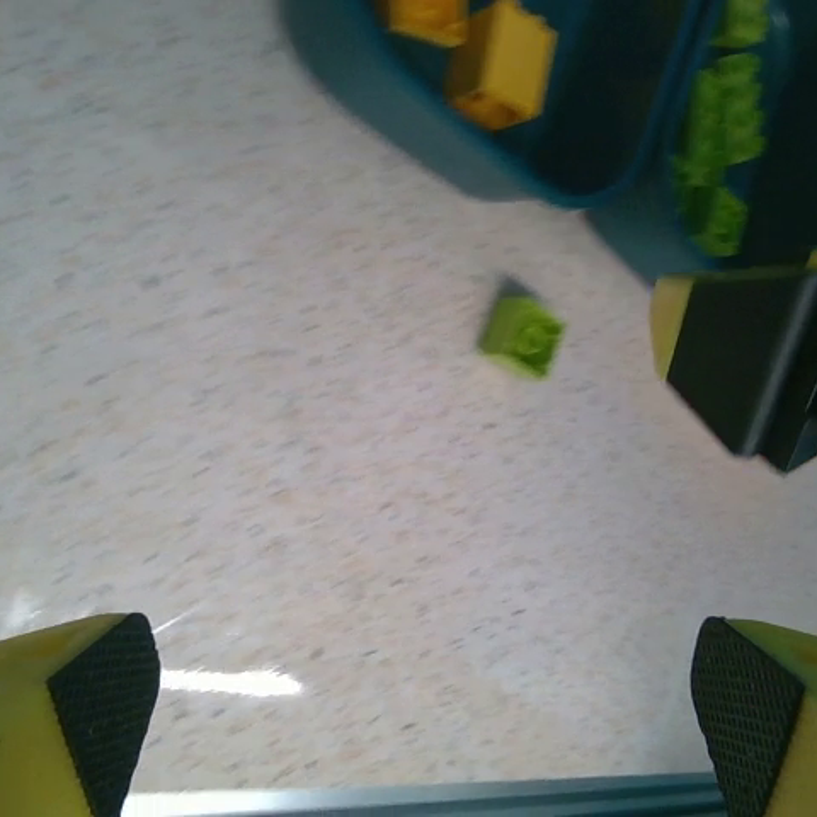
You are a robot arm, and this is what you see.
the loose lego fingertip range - 0.244 m
